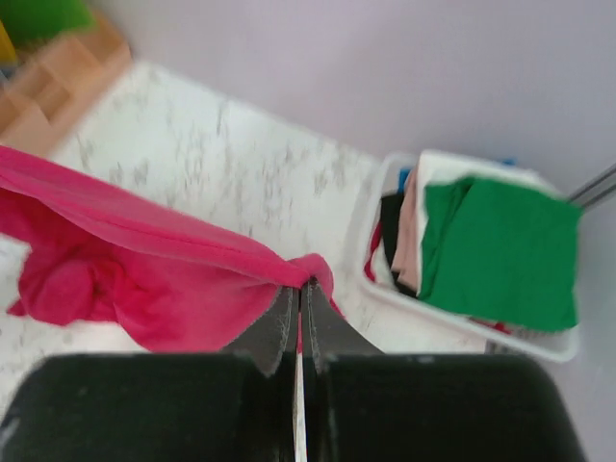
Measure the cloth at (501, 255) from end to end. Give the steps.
Real size ~ 20.0 cm
Edge pixels: (496, 319), (507, 184)
Size in the image = sqrt((507 - 496)**2 + (319 - 184)**2) = 135 px
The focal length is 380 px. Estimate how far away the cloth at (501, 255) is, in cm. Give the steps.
Distance = focal length * real size / size in the image = 380 * 20.0 / 135 = 56.3 cm
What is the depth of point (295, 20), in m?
0.597
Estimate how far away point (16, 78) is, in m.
0.611
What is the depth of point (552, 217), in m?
0.561
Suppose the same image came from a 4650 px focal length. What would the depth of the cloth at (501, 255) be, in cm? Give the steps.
Distance = focal length * real size / size in the image = 4650 * 20.0 / 135 = 688.9 cm
